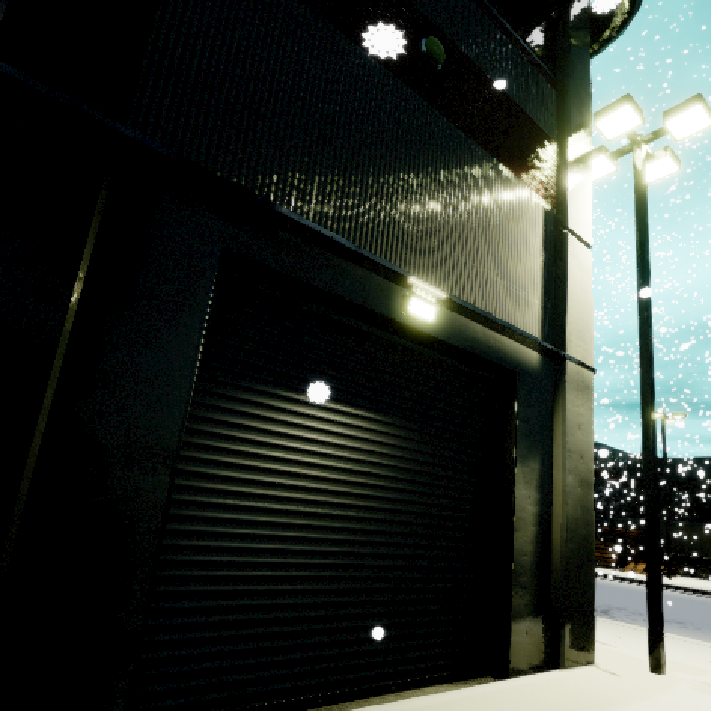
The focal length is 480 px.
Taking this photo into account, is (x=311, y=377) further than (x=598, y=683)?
No

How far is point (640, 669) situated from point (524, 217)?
25.1ft

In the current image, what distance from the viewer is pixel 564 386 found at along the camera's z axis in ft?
26.3

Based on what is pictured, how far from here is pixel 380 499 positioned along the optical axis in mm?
5934

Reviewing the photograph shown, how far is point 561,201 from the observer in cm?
922

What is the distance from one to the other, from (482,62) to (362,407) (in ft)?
21.3

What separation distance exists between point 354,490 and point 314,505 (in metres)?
0.59

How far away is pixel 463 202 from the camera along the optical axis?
752 centimetres

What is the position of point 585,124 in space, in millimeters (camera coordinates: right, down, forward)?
(4759, -4730, 10177)

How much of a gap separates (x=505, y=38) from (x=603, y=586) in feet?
73.8

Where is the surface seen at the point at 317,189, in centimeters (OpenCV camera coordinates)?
(-43, -192, 583)

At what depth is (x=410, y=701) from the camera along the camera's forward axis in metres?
4.96

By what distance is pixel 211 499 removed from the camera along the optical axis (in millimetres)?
4715

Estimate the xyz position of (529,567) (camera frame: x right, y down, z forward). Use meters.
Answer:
(2.63, 3.20, 6.92)

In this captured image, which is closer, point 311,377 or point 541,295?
point 311,377

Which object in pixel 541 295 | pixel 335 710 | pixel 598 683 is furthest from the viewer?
pixel 541 295

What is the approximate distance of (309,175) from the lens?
5.81 meters

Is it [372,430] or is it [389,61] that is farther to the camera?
[389,61]

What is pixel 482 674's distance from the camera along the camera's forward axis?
252 inches

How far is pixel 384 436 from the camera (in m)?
6.17

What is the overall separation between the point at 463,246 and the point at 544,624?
5.85m

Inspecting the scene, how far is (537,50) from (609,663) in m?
11.5

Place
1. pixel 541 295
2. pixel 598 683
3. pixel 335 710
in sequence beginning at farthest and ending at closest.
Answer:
pixel 541 295 → pixel 598 683 → pixel 335 710
